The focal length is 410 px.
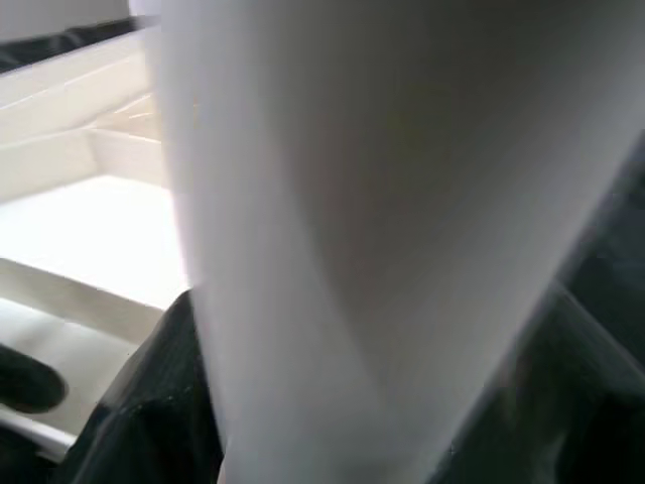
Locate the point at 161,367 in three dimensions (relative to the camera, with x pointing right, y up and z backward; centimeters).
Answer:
(-2.4, -2.0, -6.1)

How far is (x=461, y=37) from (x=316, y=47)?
0.70 inches

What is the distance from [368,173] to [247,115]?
44mm

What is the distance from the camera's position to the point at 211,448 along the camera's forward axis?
65mm

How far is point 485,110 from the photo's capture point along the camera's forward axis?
6.8cm

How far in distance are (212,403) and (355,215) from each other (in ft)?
0.130

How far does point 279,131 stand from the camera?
59 mm

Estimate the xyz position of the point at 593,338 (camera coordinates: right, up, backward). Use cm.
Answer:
(4.2, -1.6, -6.4)

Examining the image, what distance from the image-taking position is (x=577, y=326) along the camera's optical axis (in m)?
0.066

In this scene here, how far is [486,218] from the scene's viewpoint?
6.5cm

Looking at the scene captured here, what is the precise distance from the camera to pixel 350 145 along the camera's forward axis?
48 mm

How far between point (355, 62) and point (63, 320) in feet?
0.674

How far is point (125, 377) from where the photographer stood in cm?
6.3

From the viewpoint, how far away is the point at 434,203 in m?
0.055

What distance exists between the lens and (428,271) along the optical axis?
60 mm

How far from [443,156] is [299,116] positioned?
1.9cm

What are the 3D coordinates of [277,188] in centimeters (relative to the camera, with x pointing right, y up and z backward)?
(-0.6, 0.7, -5.7)
